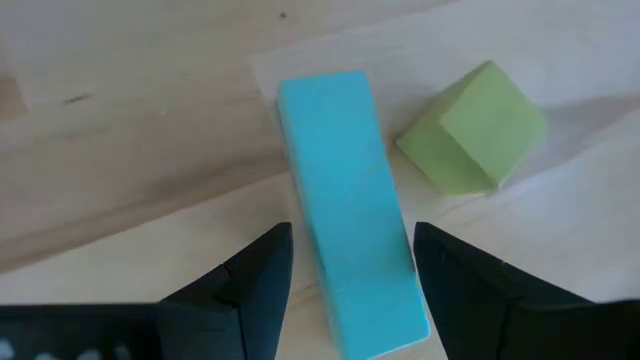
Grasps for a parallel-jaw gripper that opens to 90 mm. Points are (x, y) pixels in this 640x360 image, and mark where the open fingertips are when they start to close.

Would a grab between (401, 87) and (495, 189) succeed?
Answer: Yes

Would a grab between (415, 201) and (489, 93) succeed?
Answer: Yes

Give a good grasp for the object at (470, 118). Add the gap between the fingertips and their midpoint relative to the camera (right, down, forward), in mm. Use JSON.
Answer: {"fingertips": [[383, 61], [510, 213]], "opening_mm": 73, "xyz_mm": [44, -15, 117]}

